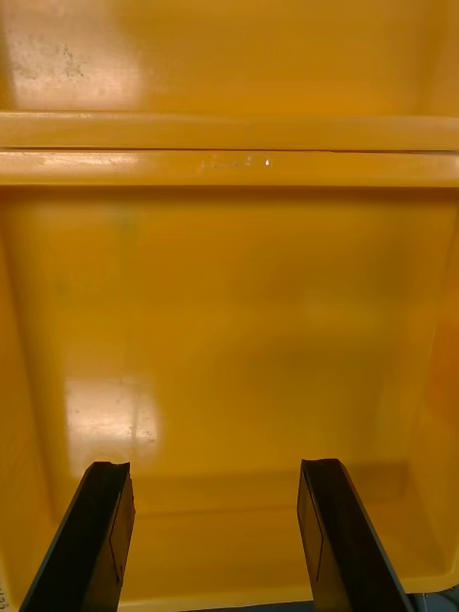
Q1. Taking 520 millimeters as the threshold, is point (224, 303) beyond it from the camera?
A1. no

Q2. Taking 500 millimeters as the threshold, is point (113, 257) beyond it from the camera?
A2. no

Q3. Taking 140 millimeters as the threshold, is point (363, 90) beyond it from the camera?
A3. yes

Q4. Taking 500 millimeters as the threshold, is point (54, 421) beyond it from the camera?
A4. no

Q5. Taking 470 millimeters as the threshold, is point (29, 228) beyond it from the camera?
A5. no

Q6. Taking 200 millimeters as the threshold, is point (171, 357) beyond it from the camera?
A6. yes

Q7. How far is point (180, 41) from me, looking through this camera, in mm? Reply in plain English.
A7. Its depth is about 209 millimeters.

